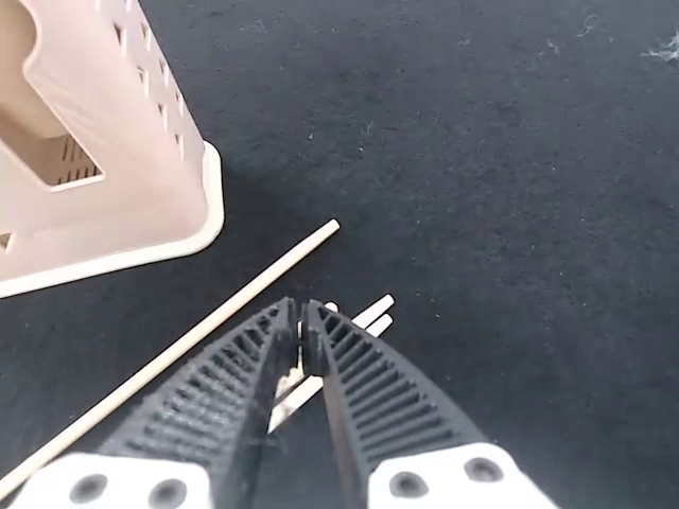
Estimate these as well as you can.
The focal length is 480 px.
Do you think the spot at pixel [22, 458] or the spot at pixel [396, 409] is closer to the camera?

spot at pixel [396, 409]

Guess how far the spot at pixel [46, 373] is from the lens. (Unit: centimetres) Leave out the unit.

20.2

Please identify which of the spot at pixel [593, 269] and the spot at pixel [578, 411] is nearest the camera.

spot at pixel [578, 411]

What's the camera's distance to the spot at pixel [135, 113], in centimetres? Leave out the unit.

16.5

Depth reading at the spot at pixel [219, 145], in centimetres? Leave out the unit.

25.5

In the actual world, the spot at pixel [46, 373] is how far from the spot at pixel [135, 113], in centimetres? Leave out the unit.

11.8

